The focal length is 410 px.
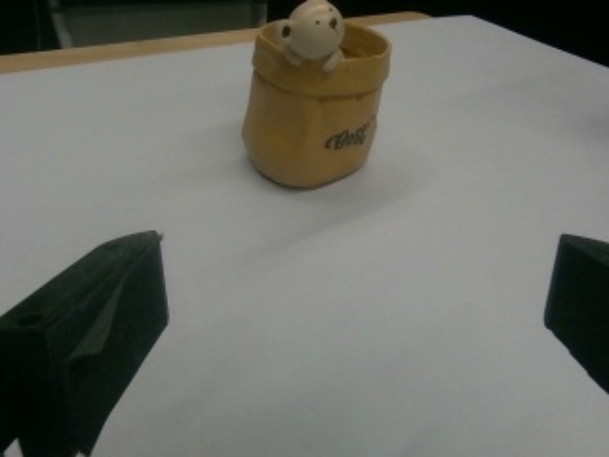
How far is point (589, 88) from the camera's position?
1.407ft

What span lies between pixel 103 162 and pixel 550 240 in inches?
10.73

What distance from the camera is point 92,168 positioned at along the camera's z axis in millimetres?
251

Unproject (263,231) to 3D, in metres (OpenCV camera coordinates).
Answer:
(-0.022, 0.002, 0.222)

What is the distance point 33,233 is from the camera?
0.678 ft

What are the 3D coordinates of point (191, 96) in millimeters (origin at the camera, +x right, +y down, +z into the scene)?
(-90, -106, 333)

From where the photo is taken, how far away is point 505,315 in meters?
0.192

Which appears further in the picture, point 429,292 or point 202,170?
point 202,170

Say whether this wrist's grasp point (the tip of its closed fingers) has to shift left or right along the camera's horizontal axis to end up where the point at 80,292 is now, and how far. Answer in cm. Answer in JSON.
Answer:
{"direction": "left", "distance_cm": 4.8}

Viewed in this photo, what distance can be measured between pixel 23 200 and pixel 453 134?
0.957ft

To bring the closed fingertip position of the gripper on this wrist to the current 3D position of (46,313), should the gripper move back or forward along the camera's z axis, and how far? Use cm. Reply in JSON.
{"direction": "back", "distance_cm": 5.4}

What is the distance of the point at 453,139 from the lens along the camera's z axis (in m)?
0.316

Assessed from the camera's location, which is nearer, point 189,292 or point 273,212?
point 189,292

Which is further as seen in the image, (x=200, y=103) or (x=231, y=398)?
(x=200, y=103)

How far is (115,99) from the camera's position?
0.317m

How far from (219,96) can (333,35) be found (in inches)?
6.72

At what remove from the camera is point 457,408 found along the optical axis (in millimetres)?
156

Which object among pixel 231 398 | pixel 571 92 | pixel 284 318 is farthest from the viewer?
pixel 571 92

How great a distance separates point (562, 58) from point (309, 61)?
0.458m

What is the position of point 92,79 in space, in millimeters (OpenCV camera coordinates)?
(-172, -122, 340)

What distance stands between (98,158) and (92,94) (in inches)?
3.65

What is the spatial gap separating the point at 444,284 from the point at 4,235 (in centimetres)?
21.7

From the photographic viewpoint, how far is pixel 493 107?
0.369 metres

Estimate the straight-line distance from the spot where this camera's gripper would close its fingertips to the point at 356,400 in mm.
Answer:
72

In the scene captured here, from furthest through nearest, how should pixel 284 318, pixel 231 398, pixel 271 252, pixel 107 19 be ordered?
pixel 107 19
pixel 271 252
pixel 284 318
pixel 231 398

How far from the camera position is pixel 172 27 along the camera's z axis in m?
1.612

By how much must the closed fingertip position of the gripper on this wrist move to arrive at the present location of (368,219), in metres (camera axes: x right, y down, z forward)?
(0.024, -0.013, 0.123)
